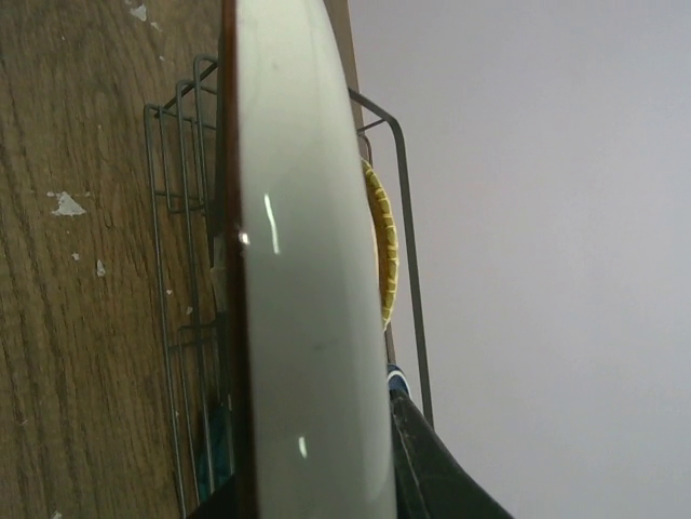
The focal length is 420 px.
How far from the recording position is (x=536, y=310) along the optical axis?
1.752 feet

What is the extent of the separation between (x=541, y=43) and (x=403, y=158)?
24.7 cm

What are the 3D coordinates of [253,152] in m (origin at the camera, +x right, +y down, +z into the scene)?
(-0.012, -0.014, 0.057)

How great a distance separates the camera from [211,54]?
37.2cm

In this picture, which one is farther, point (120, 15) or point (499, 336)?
point (499, 336)

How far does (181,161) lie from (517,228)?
40.8 centimetres

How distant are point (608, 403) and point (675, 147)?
0.988ft

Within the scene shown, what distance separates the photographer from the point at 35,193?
23.9 centimetres

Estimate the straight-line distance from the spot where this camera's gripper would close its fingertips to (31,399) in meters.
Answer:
0.22

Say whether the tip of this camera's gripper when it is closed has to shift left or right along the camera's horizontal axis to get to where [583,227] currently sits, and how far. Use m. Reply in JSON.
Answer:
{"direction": "right", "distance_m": 0.285}

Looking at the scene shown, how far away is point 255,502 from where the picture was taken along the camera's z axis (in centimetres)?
5.0

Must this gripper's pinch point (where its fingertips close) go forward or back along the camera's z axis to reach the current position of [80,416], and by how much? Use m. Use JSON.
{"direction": "forward", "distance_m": 0.152}

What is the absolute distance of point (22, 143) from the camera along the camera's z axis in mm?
236

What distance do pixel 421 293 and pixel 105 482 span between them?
0.45 meters

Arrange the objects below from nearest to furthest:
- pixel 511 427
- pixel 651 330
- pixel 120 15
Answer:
pixel 120 15, pixel 651 330, pixel 511 427

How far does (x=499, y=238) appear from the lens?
0.55 meters

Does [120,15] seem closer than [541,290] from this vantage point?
Yes

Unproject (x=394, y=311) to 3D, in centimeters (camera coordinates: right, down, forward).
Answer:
(7.7, 7.9, 63.3)

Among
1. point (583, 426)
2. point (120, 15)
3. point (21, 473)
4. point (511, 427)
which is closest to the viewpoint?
point (21, 473)

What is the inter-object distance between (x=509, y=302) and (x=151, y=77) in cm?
47.2

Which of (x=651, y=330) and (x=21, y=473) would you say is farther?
(x=651, y=330)

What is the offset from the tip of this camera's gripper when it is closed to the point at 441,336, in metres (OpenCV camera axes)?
(0.138, 0.076, 0.506)

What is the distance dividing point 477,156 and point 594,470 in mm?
421

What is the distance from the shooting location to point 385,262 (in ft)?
0.94

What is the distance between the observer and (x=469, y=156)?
56.1 centimetres

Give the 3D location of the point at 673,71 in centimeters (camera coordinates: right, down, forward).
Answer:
(35.2, -20.0, 44.5)

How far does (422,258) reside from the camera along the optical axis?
605 mm
